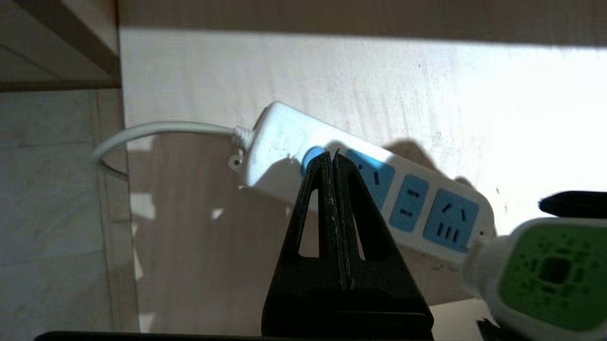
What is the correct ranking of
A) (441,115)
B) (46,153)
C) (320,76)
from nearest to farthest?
1. (320,76)
2. (441,115)
3. (46,153)

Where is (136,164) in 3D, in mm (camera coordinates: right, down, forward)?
(-104, -7, 187)

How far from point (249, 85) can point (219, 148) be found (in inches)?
1.85

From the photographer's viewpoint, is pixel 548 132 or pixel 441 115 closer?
pixel 441 115

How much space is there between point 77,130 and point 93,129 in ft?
0.12

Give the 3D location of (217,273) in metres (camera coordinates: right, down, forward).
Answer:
(-0.059, 0.065, 0.204)

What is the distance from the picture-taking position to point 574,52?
0.28m

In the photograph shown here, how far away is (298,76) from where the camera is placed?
21.4 cm

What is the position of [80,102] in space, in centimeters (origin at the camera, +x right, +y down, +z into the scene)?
(-56.9, -18.4, 76.9)

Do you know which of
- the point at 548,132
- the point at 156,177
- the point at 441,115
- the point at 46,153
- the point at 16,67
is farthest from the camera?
the point at 46,153

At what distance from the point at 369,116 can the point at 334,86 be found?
0.112ft

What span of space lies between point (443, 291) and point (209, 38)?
247 millimetres

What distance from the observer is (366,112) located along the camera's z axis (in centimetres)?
22.7

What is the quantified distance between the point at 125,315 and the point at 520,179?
94.8 cm

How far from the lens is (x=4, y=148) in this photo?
727 mm

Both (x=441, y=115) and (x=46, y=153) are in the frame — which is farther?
(x=46, y=153)

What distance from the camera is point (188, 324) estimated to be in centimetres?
20.1

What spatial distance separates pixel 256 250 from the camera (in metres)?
0.21

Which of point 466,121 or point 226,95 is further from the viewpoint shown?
point 466,121

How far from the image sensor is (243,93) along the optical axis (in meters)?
0.20

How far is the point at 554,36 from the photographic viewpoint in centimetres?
27.8

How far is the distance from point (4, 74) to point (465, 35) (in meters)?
0.75

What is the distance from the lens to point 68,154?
2.511ft
